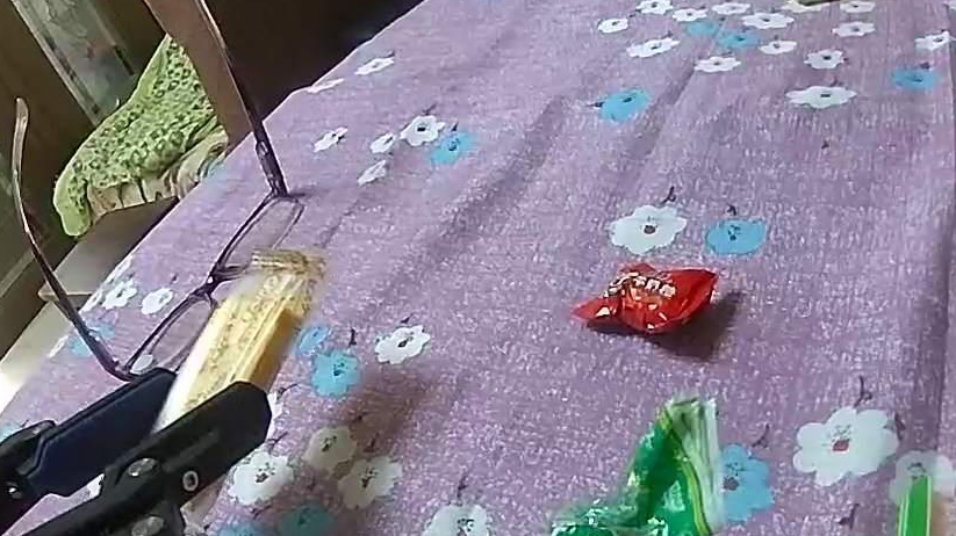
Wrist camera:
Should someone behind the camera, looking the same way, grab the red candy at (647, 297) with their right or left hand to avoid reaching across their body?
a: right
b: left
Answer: a
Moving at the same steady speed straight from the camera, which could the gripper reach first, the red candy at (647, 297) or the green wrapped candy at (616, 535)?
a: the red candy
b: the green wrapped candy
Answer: b
